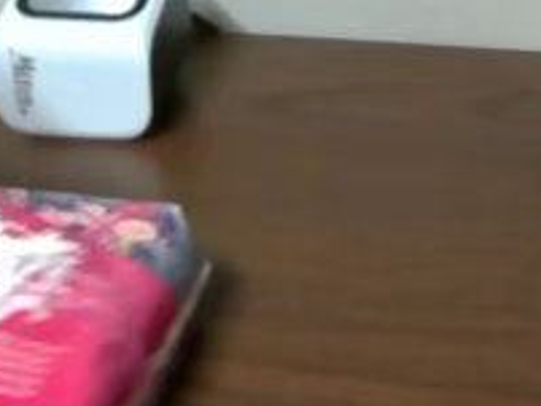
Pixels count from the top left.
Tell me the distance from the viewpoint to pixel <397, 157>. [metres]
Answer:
0.467
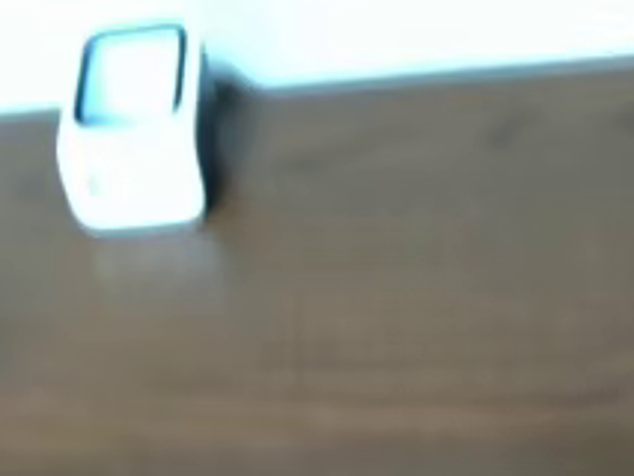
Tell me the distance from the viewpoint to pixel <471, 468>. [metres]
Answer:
0.438
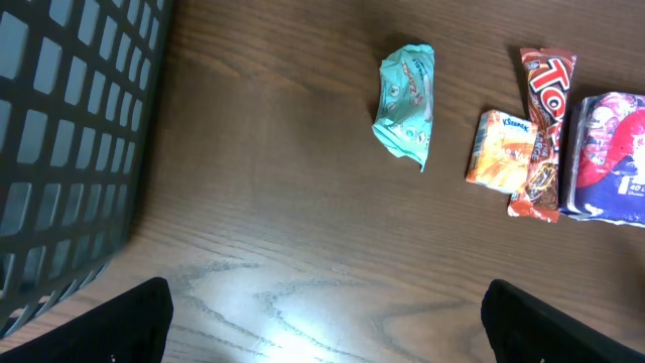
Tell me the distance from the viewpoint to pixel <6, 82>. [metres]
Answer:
0.136
